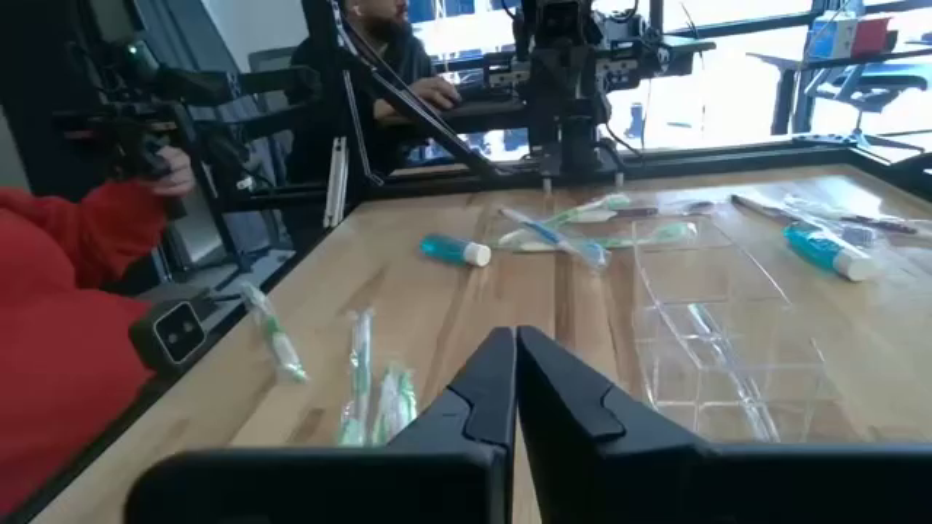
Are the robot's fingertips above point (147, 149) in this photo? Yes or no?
No.
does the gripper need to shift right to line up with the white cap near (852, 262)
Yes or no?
Yes.
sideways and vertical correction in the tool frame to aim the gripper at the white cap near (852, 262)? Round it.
Move the gripper 0.31 metres to the right and 0.08 metres down.
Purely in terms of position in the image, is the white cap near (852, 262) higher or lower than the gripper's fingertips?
The white cap near (852, 262) is higher in the image.
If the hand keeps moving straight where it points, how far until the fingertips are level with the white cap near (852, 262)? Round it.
Something like 0.27 metres.
